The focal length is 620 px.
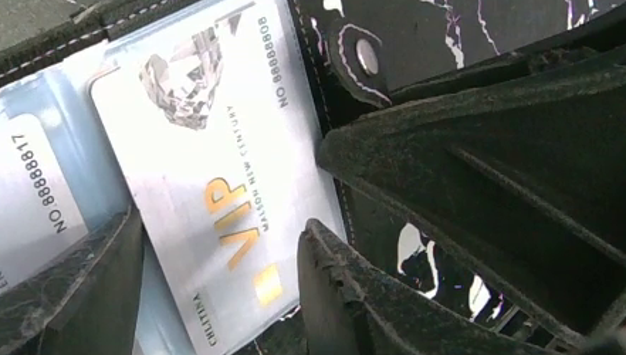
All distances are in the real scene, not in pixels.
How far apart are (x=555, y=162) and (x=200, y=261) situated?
0.293 ft

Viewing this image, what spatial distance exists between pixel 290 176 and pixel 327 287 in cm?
7.5

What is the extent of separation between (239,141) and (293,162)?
0.86 inches

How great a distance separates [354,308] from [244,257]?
8.4 cm

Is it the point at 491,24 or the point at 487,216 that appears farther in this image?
the point at 491,24

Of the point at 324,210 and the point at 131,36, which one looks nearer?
the point at 131,36

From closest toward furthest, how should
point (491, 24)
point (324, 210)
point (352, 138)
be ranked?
1. point (352, 138)
2. point (324, 210)
3. point (491, 24)

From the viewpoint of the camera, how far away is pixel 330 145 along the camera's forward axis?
0.171m

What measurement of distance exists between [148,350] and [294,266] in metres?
0.051

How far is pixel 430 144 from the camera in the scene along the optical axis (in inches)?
6.22

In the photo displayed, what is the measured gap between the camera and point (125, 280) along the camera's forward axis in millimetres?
124

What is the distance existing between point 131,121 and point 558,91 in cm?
9.4

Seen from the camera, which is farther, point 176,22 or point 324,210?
point 324,210

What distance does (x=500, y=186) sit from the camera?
0.507 ft

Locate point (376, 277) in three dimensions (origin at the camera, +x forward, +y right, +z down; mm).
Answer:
(110, 11, 17)

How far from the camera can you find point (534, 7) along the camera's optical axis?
25.5 cm

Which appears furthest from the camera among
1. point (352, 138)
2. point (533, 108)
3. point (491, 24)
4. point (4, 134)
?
point (491, 24)

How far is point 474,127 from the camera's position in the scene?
152mm

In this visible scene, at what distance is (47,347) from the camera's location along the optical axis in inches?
2.92

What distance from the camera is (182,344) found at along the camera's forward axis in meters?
0.168

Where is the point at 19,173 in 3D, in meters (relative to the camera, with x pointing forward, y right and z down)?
(0.125, -0.064, -0.001)

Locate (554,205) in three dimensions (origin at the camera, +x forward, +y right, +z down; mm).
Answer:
(149, 54, 6)

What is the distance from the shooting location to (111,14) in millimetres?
136
